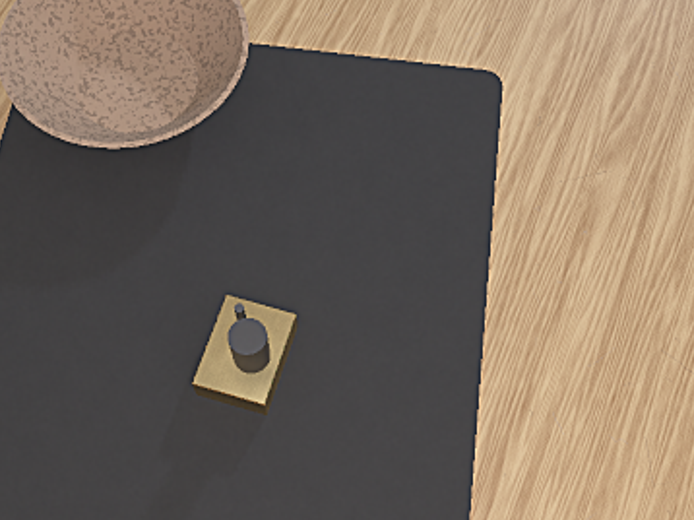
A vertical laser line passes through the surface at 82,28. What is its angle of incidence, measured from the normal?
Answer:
~49°.
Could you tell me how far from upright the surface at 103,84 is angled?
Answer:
~90°.
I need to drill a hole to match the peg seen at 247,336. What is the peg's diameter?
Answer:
~2.3 centimetres.
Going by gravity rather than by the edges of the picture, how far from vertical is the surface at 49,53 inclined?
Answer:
~40°.
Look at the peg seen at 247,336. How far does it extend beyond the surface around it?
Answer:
~3.3 centimetres.
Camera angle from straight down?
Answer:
~26°.
